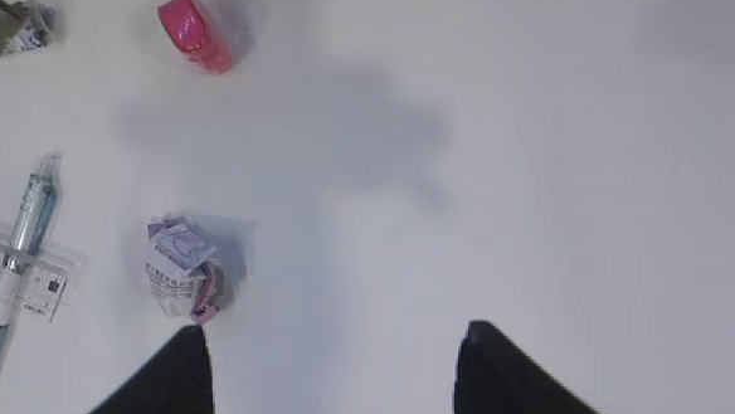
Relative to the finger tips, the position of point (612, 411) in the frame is lower.
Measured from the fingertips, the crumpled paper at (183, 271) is 19.1cm away.
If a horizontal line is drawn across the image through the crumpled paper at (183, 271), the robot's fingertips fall below it.
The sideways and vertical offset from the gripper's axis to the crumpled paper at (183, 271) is 6.8cm left and 7.7cm down.
